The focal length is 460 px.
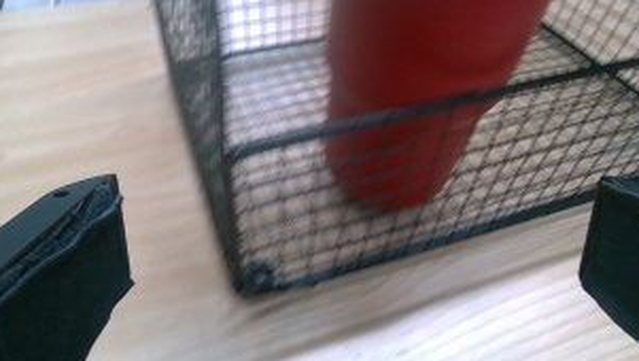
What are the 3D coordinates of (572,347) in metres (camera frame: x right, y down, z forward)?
(0.117, 0.078, 0.216)

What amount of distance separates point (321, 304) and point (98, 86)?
23.0 cm

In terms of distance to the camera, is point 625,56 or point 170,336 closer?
point 170,336

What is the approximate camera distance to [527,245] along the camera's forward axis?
255mm

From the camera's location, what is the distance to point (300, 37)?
386 millimetres

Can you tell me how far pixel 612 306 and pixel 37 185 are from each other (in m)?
0.279

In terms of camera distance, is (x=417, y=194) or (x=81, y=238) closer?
(x=81, y=238)

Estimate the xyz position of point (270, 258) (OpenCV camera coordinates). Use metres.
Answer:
(-0.025, 0.039, 0.234)

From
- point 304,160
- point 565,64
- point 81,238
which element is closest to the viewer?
point 81,238

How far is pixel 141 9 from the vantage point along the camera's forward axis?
15.89 inches

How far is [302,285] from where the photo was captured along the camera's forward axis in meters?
0.225

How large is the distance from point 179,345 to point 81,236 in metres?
0.151

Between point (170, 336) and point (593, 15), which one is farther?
point (593, 15)

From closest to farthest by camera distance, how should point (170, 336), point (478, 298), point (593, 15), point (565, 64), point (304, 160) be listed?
point (170, 336)
point (478, 298)
point (304, 160)
point (565, 64)
point (593, 15)

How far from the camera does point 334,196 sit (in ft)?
0.873

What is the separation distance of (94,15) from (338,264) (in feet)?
1.044

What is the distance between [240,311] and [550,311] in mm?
151

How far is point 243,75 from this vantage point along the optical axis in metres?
0.344

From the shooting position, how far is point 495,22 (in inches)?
6.09

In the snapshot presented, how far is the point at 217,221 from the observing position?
24.3cm

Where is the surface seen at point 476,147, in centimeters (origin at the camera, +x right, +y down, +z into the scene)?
(10.3, -2.2, 30.6)

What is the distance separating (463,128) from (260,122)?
0.484 feet

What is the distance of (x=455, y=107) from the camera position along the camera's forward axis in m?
0.169
